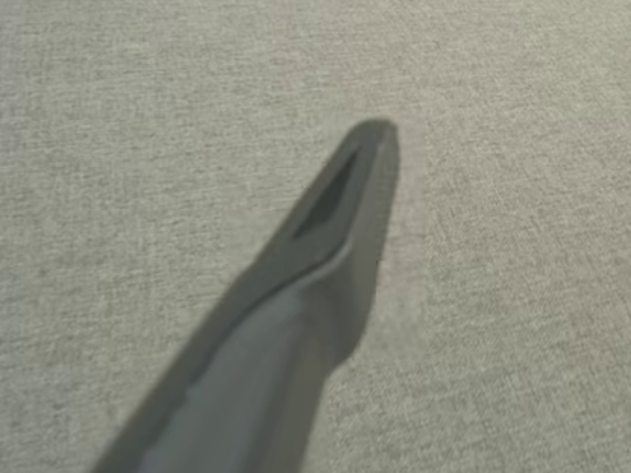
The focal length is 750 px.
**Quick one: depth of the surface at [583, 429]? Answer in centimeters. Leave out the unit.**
17.1

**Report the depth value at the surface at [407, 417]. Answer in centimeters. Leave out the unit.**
17.6

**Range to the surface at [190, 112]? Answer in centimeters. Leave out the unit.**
24.5

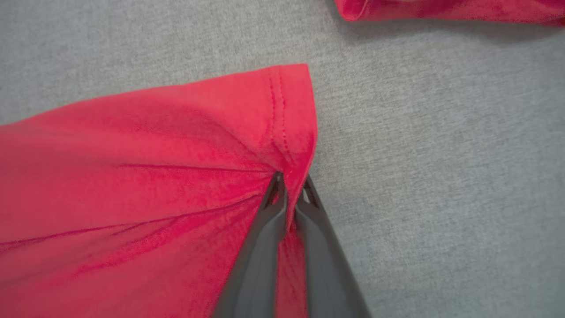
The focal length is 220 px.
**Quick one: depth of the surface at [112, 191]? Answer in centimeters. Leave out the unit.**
10.6

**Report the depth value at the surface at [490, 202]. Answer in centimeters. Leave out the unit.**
10.9

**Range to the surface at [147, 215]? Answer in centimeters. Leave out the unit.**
10.5

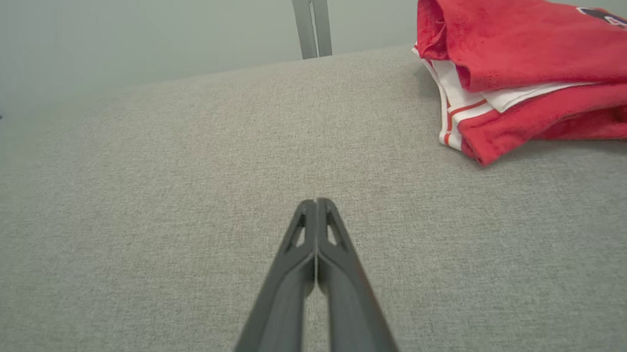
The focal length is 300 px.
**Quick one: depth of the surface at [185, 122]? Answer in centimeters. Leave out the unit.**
33.1

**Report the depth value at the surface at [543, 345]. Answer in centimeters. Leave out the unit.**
14.5

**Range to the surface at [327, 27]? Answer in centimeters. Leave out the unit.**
69.6

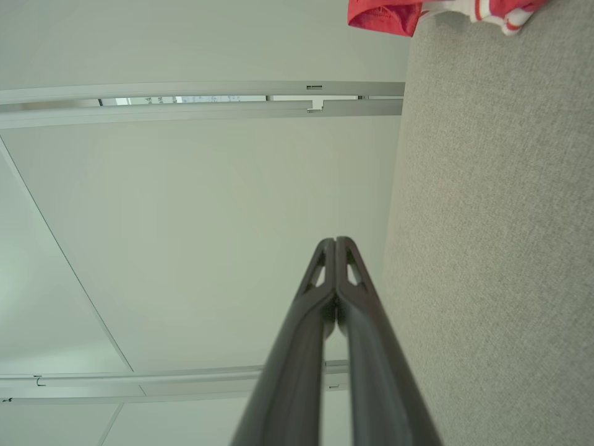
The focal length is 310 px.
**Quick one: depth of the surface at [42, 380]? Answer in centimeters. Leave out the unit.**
122.3

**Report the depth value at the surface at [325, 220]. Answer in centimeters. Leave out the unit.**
86.5

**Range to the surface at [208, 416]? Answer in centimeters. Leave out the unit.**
119.9

